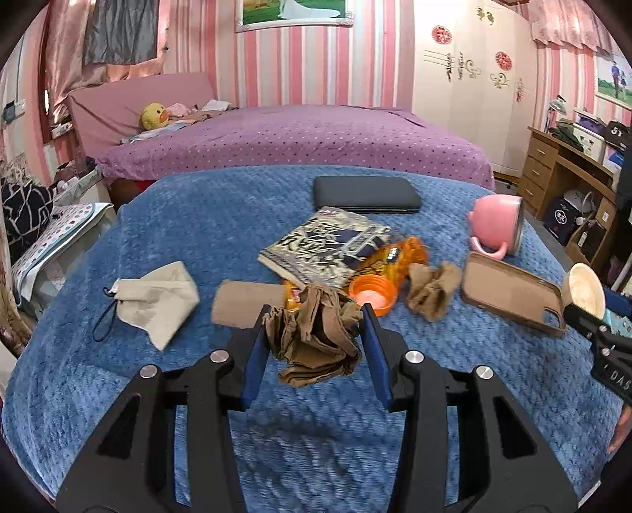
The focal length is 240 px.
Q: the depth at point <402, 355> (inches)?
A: Roughly 2.9 inches.
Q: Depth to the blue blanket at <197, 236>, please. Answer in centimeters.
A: Roughly 27.3 centimeters.
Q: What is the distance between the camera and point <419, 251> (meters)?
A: Roughly 0.218 meters.
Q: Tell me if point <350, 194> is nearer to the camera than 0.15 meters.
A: No.
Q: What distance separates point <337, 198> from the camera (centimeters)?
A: Roughly 31.9 centimeters.
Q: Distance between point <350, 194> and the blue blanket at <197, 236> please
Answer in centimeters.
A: Roughly 20.8 centimeters.
